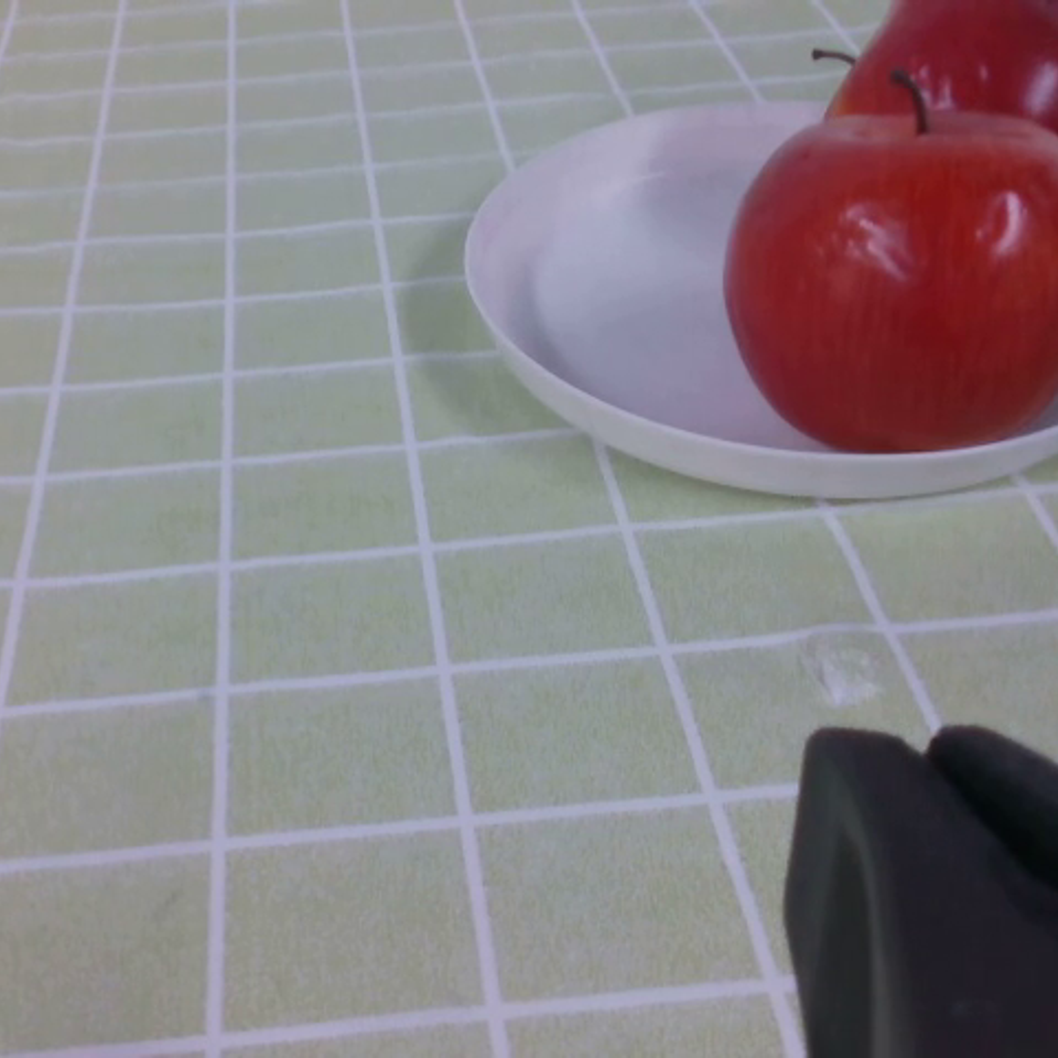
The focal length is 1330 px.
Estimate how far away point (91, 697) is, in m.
0.289
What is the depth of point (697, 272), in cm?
39.7
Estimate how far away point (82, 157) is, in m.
0.483
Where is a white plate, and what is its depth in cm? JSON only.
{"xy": [594, 252], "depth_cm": 40.9}
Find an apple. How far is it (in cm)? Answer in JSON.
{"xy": [918, 265], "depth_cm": 28.3}
